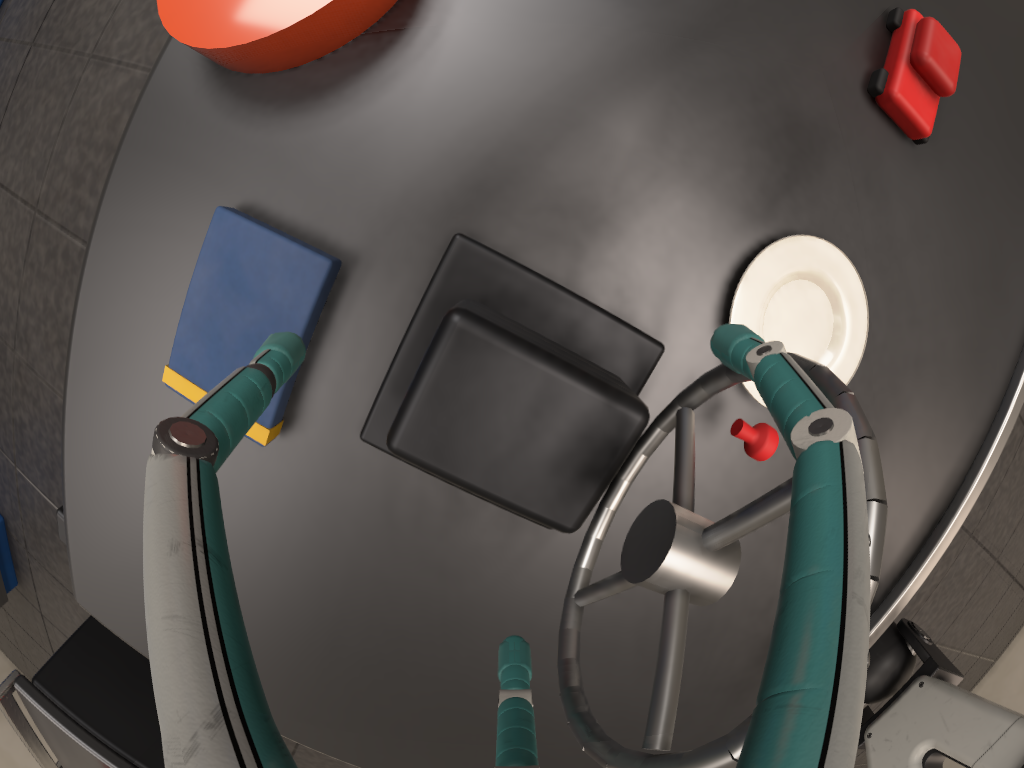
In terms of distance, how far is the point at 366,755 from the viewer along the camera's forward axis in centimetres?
38.7

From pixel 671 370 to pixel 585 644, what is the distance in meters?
0.23

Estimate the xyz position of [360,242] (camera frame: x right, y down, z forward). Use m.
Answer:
(-0.090, -0.084, 0.254)

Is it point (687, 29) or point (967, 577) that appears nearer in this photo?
point (687, 29)

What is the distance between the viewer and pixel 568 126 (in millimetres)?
238

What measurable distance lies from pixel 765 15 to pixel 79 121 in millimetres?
1911

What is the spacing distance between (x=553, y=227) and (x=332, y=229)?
13.2 cm

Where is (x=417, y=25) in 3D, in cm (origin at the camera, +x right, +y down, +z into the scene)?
(-5.8, -22.0, 21.9)

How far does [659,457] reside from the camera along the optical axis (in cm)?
29.0

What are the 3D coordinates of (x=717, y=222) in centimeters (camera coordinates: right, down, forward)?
(12.6, -9.9, 25.2)

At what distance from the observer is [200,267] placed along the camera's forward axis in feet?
0.77

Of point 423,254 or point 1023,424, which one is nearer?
point 423,254

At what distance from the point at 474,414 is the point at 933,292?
37.6cm

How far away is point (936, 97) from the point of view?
0.632 feet

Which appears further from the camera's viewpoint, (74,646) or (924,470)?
(74,646)

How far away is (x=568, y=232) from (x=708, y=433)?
0.520ft

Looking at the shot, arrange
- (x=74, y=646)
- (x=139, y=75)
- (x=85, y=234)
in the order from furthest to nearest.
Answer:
(x=85, y=234) → (x=139, y=75) → (x=74, y=646)

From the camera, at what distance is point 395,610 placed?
323 millimetres

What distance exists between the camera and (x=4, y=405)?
114.6 centimetres

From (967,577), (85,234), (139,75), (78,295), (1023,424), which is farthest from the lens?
(967,577)

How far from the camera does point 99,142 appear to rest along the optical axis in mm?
919

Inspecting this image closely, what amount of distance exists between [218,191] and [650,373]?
30.2cm

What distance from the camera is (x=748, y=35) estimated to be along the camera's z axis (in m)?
0.22
